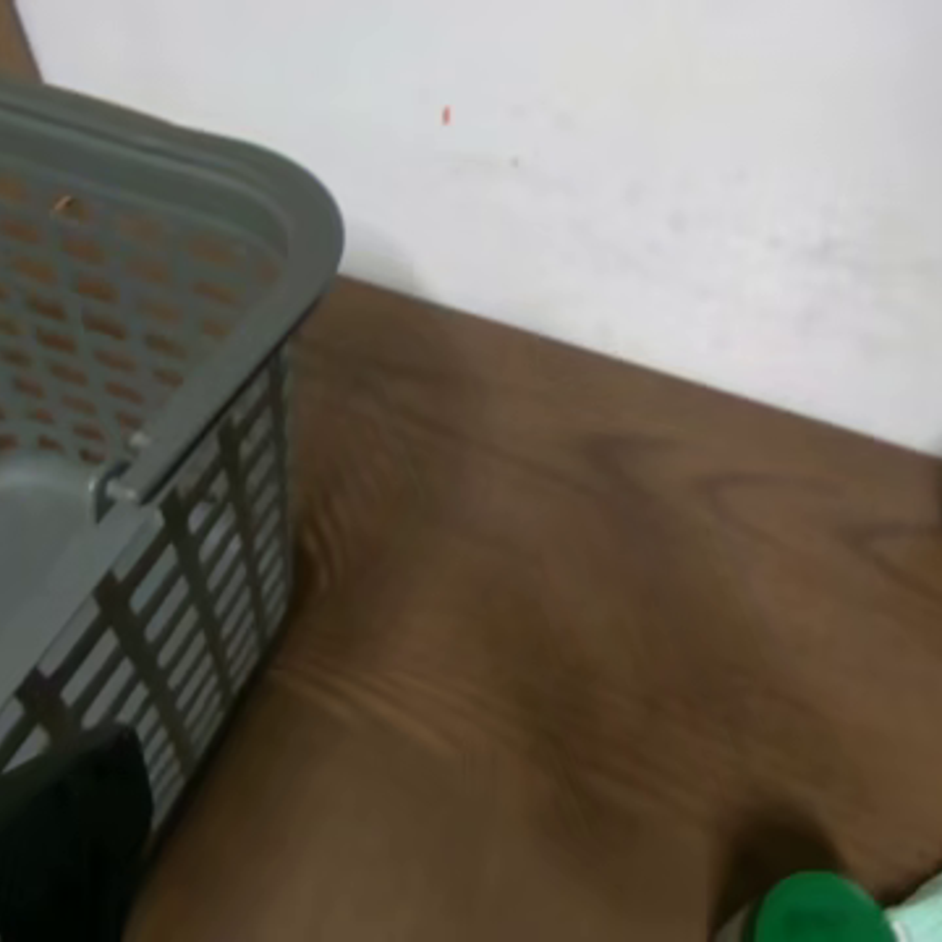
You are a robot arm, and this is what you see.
(1) sideways offset the large grey plastic basket @ (19, 270) vs gripper
In cm, please. Answer in JSON. Use signs: + is right.
Solution: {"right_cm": -25.5}
